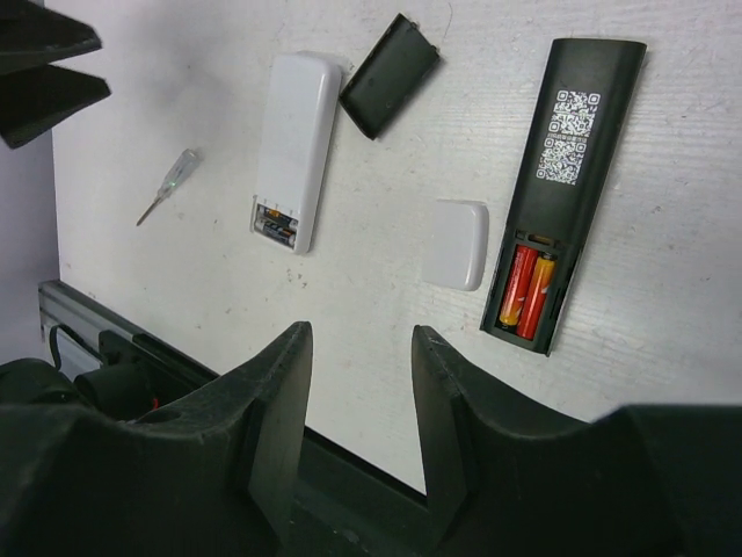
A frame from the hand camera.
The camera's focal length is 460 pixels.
In the comparison between the small white cover at <455, 245> and the black remote control at <568, 186>, the closer to the camera is the black remote control.
The small white cover at <455, 245> measures 0.033 metres across.
The physical length of the small white cover at <455, 245> comes to roughly 0.050 metres.
Lengthwise, the small black cover at <388, 76> comes in at around 0.063 metres.
